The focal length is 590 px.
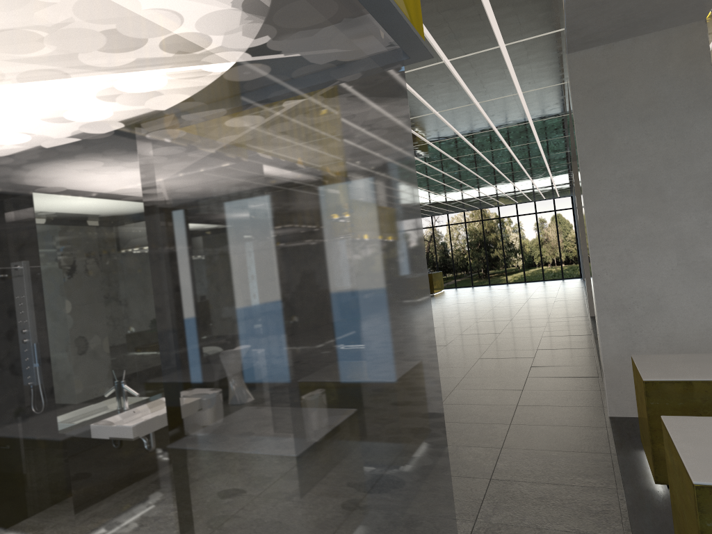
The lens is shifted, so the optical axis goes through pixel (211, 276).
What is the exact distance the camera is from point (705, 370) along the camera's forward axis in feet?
19.8

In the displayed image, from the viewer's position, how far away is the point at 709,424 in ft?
14.3

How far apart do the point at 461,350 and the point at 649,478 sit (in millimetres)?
10077

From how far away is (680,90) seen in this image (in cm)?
809

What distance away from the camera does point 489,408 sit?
32.3 ft

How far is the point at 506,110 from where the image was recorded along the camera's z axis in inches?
560

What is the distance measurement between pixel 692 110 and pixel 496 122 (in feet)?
25.1

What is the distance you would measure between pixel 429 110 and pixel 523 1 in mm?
5445

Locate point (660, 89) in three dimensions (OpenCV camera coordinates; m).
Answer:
(6.21, -2.58, 8.20)

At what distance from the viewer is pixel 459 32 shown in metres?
8.87

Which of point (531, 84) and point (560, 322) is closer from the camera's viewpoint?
point (531, 84)

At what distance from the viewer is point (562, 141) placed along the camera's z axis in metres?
19.3

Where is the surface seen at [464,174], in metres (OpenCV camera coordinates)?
(10.49, -4.23, 24.64)

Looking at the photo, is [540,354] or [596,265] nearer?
[596,265]

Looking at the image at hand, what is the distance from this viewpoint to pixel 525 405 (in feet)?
32.3

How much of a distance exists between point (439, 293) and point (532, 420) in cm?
3587

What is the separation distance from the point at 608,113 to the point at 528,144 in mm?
11866

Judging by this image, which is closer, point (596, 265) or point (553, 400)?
point (596, 265)

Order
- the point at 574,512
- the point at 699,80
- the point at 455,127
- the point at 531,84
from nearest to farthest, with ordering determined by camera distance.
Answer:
the point at 574,512 < the point at 699,80 < the point at 531,84 < the point at 455,127

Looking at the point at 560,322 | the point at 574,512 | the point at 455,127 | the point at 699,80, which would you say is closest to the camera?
the point at 574,512

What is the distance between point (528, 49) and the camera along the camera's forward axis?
9.99m

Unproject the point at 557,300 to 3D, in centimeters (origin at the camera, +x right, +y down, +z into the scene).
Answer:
(1592, 114, 2736)

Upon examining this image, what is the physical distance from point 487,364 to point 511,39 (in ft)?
24.2
